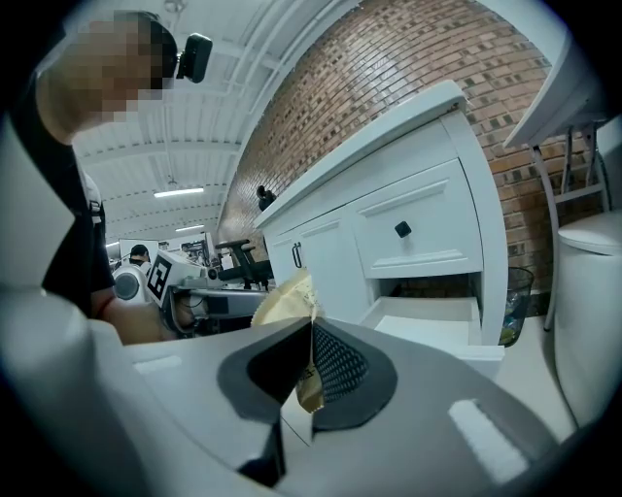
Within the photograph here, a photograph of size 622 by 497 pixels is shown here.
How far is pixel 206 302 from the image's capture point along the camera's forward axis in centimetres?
15.4

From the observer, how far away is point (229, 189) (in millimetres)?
3325

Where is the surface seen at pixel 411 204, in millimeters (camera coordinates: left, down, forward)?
(-212, -91, 271)

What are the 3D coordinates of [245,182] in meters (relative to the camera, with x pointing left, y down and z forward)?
(1.163, -1.123, 2.325)

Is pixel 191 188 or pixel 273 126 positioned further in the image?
pixel 191 188

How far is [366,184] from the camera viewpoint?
0.343 m

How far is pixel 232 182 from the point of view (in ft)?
9.926

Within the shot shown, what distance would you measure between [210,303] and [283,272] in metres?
0.660

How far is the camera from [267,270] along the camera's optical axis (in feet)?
3.716

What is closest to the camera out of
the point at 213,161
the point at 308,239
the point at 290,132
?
the point at 308,239

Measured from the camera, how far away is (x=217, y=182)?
11.288 ft

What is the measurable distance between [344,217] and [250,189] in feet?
7.403

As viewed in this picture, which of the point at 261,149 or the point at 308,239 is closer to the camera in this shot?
the point at 308,239

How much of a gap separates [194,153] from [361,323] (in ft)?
12.392

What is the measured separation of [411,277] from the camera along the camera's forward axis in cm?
30.0

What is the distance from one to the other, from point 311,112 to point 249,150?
1.511 metres

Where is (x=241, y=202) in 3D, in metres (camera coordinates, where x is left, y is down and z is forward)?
(1.390, -0.884, 2.677)

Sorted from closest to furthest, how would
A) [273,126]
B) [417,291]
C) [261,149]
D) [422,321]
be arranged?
[422,321] < [417,291] < [273,126] < [261,149]

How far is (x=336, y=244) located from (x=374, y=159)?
10.46 inches

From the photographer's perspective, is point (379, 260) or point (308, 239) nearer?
point (379, 260)

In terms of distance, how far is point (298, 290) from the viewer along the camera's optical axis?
11.8 centimetres

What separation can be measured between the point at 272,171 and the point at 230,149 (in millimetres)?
1664

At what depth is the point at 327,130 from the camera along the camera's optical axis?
886 mm
